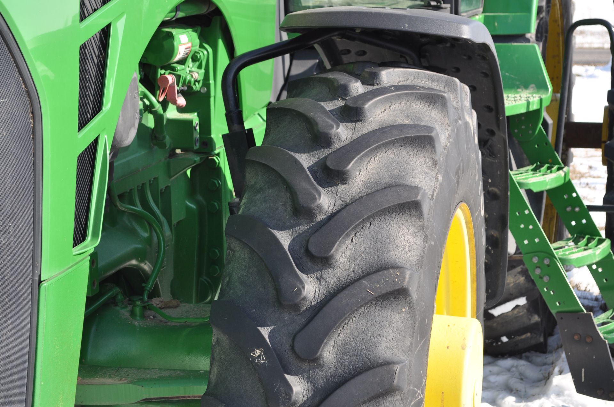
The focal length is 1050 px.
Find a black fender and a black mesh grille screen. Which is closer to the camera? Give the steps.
Black fender: pixel (443, 57), depth: about 420.5 cm
Black mesh grille screen: pixel (83, 192), depth: about 336.8 cm
Compare the depths: 336.8 < 420.5
Closer to the camera: black mesh grille screen
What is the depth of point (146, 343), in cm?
400.1
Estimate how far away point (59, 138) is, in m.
3.14
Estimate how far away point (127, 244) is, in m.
4.14
